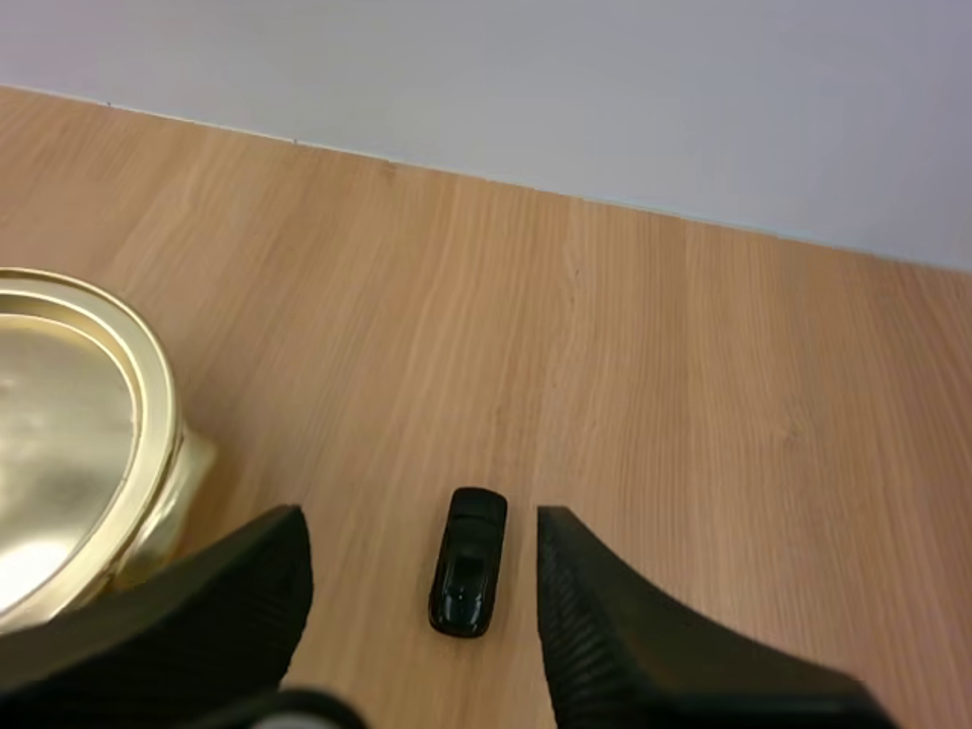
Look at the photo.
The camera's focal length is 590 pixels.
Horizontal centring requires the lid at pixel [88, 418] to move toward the right.
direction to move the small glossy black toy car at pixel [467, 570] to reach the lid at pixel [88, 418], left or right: left
